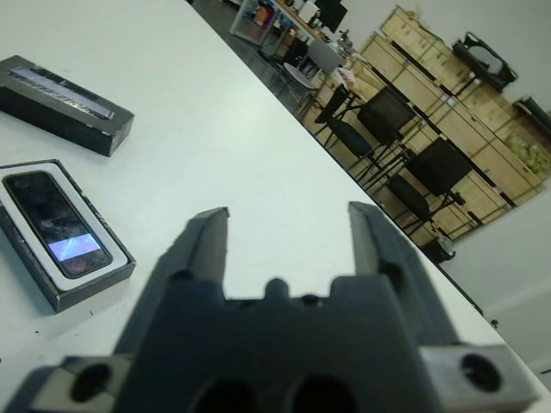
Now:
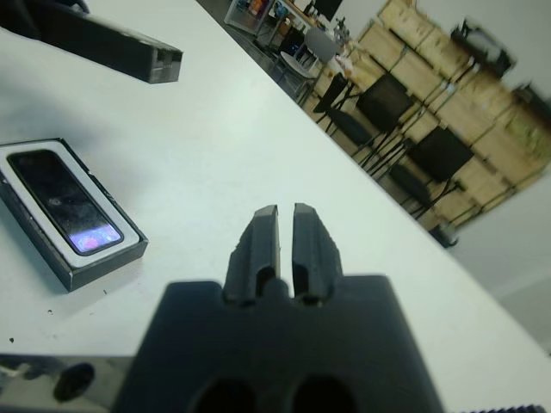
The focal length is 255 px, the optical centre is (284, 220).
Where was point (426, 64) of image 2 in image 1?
[428, 77]
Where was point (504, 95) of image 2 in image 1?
[504, 109]
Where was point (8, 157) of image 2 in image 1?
[3, 180]
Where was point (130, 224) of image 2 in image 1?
[119, 246]
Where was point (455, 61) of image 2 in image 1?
[456, 75]
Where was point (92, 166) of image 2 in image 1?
[85, 188]
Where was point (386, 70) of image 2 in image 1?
[387, 82]
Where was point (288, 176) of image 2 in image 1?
[282, 192]
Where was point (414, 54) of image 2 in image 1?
[416, 67]
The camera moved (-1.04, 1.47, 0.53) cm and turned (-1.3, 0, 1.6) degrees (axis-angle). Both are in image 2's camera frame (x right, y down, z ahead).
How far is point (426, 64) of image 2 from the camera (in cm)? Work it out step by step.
Match in image 1: (428, 77)
Lens distortion: small
Corrected for the turn = (428, 77) rotated by (1.3, 0, -1.6) degrees = (426, 65)
Shift in y = 65 - 64 = 1 px, too small to triangulate
Depth by eye: about 247.9 cm
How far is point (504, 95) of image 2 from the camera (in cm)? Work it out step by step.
Match in image 1: (504, 109)
Lens distortion: small
Corrected for the turn = (504, 109) rotated by (1.3, 0, -1.6) degrees = (503, 96)
Shift in x = 503 - 504 = -1 px, too small to triangulate
Depth by eye: about 215.9 cm
